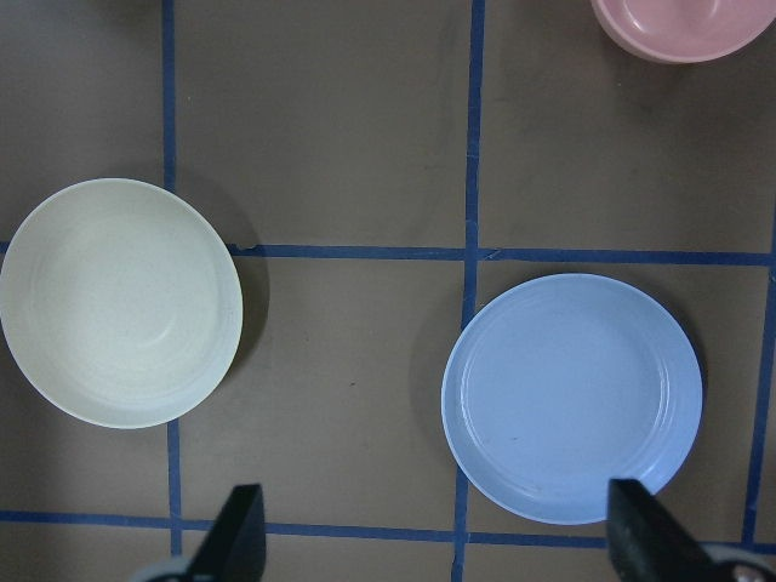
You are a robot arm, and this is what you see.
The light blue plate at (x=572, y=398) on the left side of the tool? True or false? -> False
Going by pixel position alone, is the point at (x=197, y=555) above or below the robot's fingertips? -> The point at (x=197, y=555) appears below the robot's fingertips in the image.
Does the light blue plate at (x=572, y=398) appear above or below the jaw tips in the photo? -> In the photo, the light blue plate at (x=572, y=398) is above the jaw tips.
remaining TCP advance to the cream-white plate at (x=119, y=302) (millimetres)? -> 312 millimetres forward.
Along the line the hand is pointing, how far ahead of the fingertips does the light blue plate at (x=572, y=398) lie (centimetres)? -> 29 centimetres from the fingertips.
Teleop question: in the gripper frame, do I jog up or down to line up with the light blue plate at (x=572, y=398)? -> The gripper should go down.
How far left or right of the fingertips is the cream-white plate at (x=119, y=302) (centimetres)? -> Something like 24 centimetres to the left.
